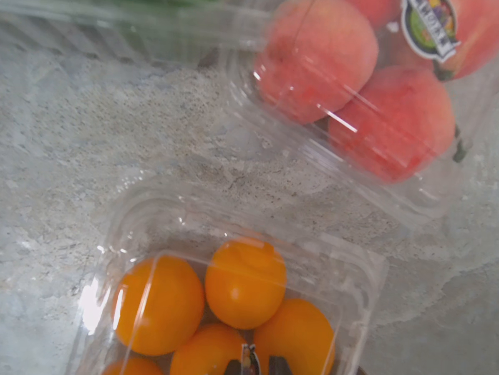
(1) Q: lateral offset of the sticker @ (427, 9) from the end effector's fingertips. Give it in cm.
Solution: Right: 5.9 centimeters.
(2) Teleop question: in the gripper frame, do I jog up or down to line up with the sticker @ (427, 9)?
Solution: Up.
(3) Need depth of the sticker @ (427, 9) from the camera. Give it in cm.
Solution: About 9.7 centimeters.
